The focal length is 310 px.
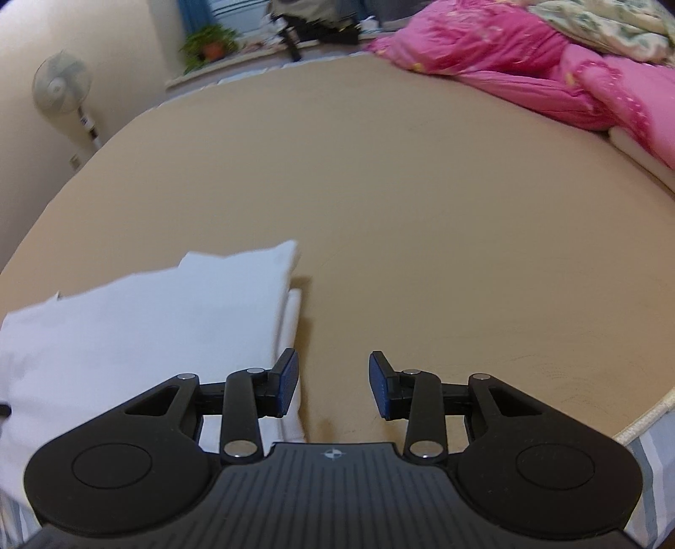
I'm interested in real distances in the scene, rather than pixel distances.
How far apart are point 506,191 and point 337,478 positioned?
401 millimetres

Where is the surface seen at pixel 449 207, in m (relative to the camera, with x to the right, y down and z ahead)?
(0.127, -0.086, 0.336)

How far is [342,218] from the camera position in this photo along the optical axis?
0.343m

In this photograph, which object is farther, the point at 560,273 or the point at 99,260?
the point at 99,260

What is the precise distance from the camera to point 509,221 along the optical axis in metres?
0.312

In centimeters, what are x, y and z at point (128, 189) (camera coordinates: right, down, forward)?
(-42.1, -19.0, 51.4)

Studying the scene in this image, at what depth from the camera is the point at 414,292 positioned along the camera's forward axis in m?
0.264

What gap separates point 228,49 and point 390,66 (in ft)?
4.875

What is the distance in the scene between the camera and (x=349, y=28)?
141.7 cm

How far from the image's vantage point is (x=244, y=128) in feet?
1.966

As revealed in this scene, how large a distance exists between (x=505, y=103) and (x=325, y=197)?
57.5 cm

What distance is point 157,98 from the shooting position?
1.534 meters

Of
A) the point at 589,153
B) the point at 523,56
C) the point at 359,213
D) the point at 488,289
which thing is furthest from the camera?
the point at 523,56

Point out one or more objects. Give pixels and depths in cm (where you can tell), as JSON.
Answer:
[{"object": "pink quilt", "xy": [527, 63], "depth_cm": 55.7}, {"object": "standing fan", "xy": [63, 89]}, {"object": "pale patterned blanket", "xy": [611, 25]}, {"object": "potted plant", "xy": [209, 45], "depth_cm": 155.9}]

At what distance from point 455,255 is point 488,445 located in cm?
25.1

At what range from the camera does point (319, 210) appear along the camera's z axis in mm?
359

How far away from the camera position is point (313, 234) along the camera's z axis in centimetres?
33.1

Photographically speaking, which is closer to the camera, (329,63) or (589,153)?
(589,153)
